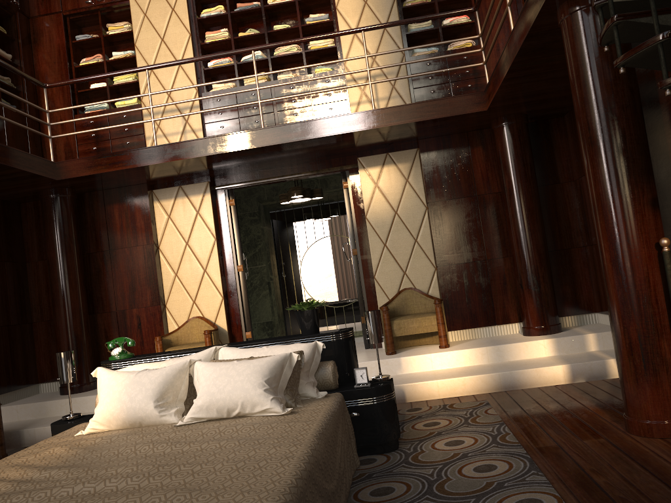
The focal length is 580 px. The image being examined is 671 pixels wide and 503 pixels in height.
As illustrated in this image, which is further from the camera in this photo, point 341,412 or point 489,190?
point 489,190

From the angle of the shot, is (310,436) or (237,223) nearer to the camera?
(310,436)

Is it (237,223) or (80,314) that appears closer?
(80,314)

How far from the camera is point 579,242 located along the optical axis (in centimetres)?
531

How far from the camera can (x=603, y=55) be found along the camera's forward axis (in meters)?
2.86

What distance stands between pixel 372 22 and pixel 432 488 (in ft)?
15.1

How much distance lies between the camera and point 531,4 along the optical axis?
3.19m

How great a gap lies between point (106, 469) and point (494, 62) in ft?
16.4

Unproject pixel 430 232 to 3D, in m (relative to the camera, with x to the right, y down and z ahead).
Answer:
(0.90, -0.18, 5.55)

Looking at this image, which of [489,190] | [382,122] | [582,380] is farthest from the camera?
[489,190]

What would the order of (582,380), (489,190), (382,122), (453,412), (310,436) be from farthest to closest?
(489,190) → (382,122) → (582,380) → (453,412) → (310,436)

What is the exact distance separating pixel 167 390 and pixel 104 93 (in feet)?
15.0

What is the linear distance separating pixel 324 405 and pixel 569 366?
2.30 metres

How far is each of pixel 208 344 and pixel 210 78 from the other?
9.47ft

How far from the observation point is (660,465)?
2413mm

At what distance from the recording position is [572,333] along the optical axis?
4806 millimetres

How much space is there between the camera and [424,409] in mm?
4009

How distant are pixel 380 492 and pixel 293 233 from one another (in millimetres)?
5315

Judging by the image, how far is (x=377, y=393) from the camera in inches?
122

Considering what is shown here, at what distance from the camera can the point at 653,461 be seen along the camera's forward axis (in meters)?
2.47

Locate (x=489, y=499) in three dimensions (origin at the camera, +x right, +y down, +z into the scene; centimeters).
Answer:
(61, 98, 229)

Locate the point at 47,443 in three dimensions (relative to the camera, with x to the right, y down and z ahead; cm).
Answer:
(-134, 90, 271)

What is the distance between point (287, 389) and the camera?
2.80m
